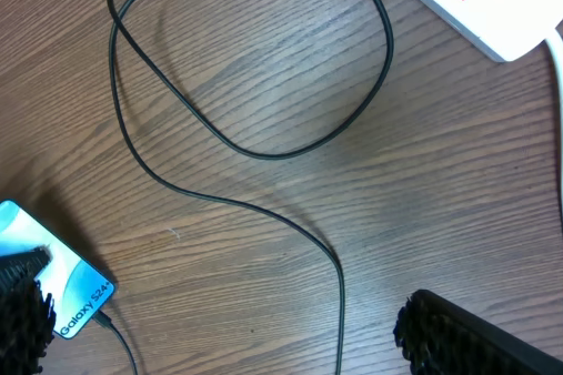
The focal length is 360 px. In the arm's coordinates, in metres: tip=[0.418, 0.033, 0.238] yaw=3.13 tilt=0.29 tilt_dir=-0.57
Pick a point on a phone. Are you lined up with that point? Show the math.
Phone: pixel (7, 233)
Where the gripper would land: (302, 141)
Gap right in the image ≈ -0.281 m
Gap up in the image ≈ -0.095 m
Image right, in the arm's axes = (cos(yaw), sin(yaw)) = (cos(3.13), sin(3.13)) = (-1.000, 0.012)
Image up, in the arm's axes = (-sin(yaw), cos(yaw)) = (-0.012, -1.000)
Move = gap right × image right + gap up × image up = -0.281 × (-1.000, 0.012) + (-0.095) × (-0.012, -1.000) = (0.282, 0.092) m
Target = tip + move = (0.418, 0.033) + (0.282, 0.092) = (0.700, 0.125) m
Length of the move = √(0.282² + 0.092²) = 0.297 m
Lined up (within 0.02 m)? 0.297 ≥ 0.02, so no
